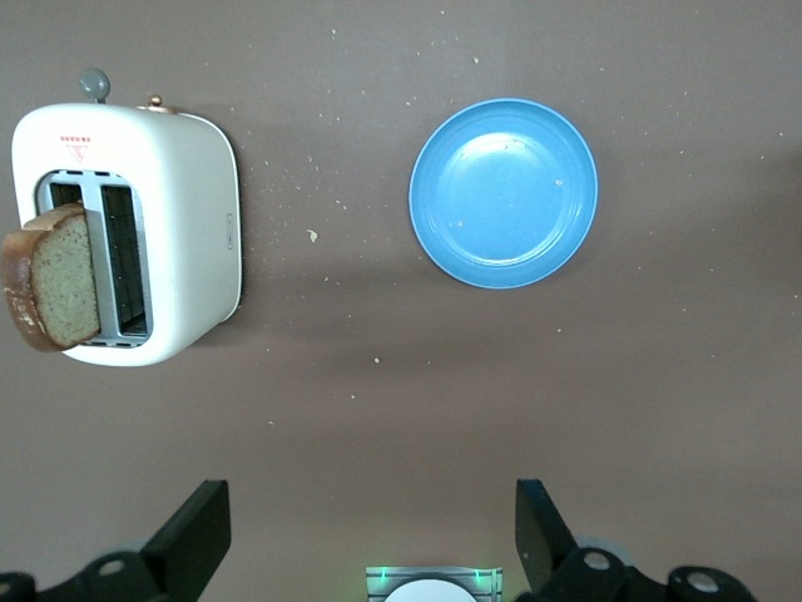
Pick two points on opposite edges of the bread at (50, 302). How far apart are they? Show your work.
Actual size ≈ 10.3 cm
Opposite edges: (40, 216), (57, 350)
Apparent size = √((57 − 40)² + (350 − 216)²) = 135 px
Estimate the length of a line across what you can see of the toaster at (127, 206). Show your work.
Actual size ≈ 21.5 cm
Opposite edges: (119, 107), (142, 365)
Apparent size = √((142 − 119)² + (365 − 107)²) = 259 px
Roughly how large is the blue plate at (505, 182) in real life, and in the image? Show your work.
Actual size ≈ 19.7 cm
Opposite edges: (503, 99), (503, 287)
Apparent size = 287 − 99 = 188 px
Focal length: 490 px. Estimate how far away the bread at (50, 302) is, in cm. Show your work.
Depth = focal length × actual size / apparent size = 490 × 10.3 / 135 = 37.4 cm
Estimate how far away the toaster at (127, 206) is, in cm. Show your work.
Depth = focal length × actual size / apparent size = 490 × 21.5 / 259 = 40.7 cm
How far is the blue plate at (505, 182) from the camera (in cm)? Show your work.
Depth = focal length × actual size / apparent size = 490 × 19.7 / 188 = 51.3 cm
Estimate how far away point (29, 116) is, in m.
0.375
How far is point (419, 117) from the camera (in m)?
0.515
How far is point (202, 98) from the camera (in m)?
0.514
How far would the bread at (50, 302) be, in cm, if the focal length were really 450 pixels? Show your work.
Depth = focal length × actual size / apparent size = 450 × 10.3 / 135 = 34.3 cm
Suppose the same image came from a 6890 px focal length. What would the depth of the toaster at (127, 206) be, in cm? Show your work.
Depth = focal length × actual size / apparent size = 6890 × 21.5 / 259 = 571.9 cm
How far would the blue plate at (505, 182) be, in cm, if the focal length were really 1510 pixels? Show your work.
Depth = focal length × actual size / apparent size = 1510 × 19.7 / 188 = 158.2 cm
